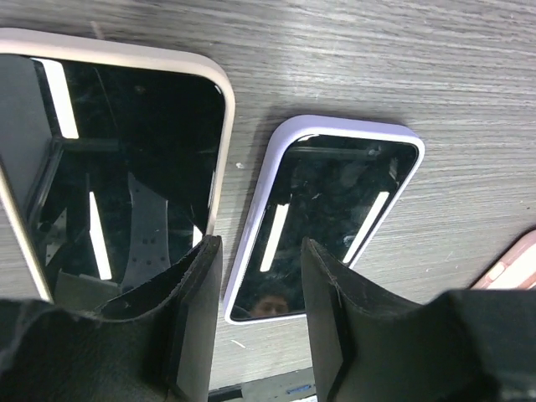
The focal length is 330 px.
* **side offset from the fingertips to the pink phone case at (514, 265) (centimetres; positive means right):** +23.9
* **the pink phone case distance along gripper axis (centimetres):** 6.8
